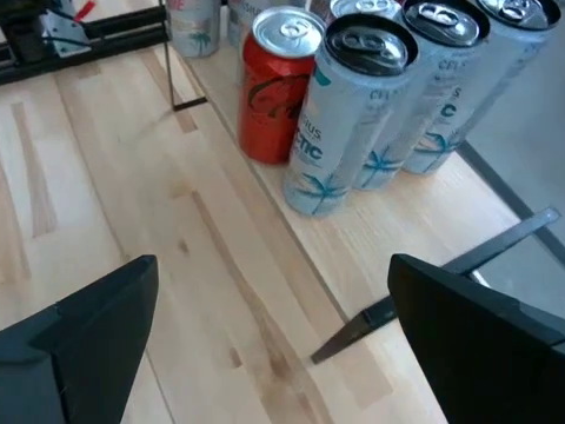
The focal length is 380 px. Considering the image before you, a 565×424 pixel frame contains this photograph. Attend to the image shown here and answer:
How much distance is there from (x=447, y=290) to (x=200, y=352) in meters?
0.367

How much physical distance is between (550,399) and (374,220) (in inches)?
11.21

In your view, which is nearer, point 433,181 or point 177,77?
point 433,181

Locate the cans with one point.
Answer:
(344,106)

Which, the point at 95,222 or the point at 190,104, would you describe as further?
the point at 190,104

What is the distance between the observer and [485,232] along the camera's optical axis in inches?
14.06

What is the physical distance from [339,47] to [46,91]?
1.714 feet

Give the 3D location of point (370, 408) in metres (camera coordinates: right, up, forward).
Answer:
(0.089, -0.202, 0.404)

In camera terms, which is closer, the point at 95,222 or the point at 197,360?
the point at 197,360

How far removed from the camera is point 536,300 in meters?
1.444

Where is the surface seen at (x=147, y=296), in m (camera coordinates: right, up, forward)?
(-0.034, -0.021, 0.093)

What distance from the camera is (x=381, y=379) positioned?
420mm

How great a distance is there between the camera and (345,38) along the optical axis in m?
0.220

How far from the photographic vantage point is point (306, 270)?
0.470 meters

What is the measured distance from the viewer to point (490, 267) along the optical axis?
148.5 cm

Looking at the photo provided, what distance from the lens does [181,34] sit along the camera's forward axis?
0.396m

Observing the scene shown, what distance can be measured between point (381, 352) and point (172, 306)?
0.238m

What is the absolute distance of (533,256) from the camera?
1539mm
